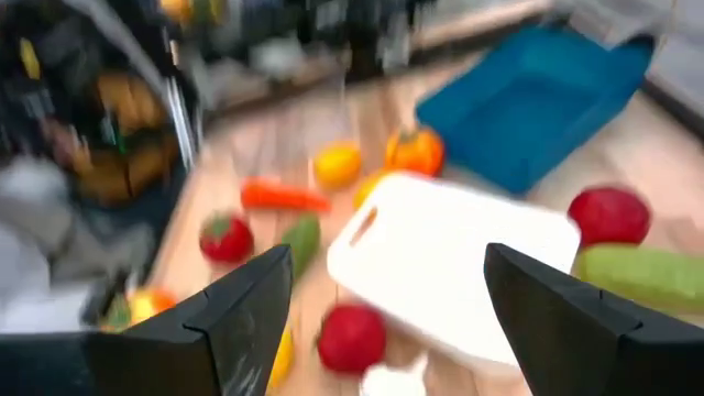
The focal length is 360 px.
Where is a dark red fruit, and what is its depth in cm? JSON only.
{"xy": [609, 212], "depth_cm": 32.8}
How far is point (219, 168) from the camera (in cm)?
63.8
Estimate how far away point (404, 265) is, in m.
0.387
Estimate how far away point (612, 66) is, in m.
0.493
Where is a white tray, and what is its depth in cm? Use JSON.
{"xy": [409, 265], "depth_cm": 38.6}
